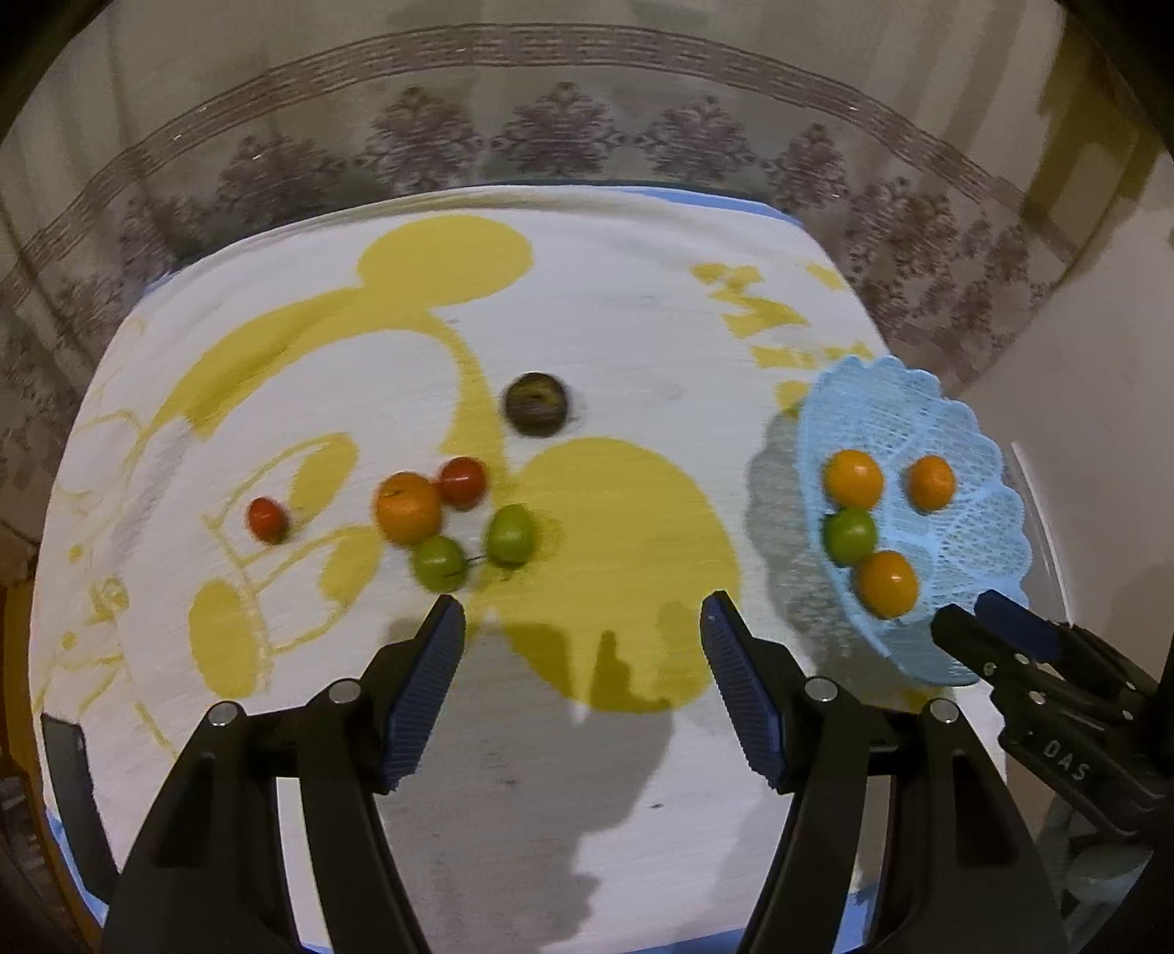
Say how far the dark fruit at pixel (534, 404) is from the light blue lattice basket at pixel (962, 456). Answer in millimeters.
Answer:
312 mm
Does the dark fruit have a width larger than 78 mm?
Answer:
Nope
